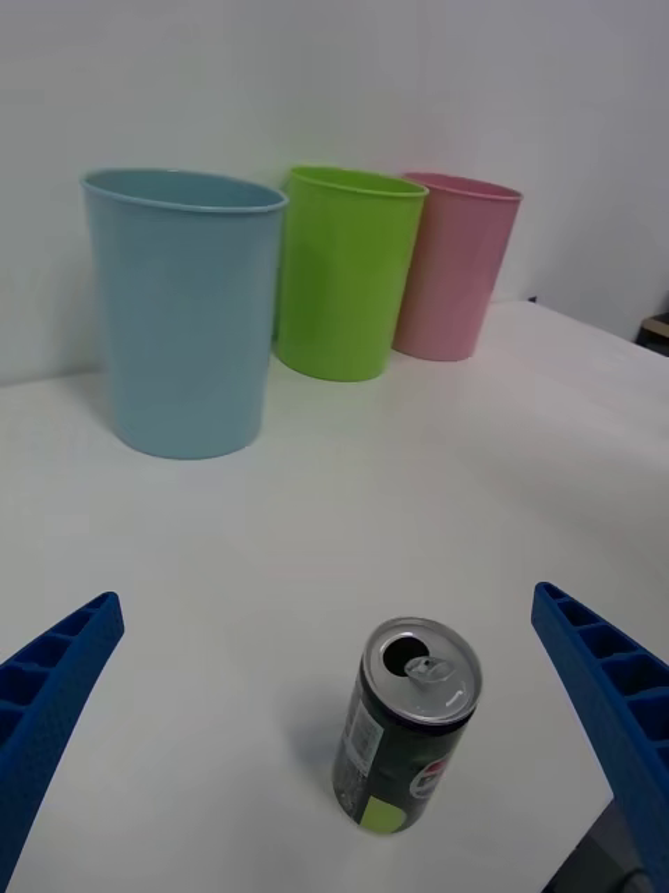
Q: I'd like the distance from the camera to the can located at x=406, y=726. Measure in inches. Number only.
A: 8.7
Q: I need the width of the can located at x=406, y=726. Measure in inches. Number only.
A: 1.9
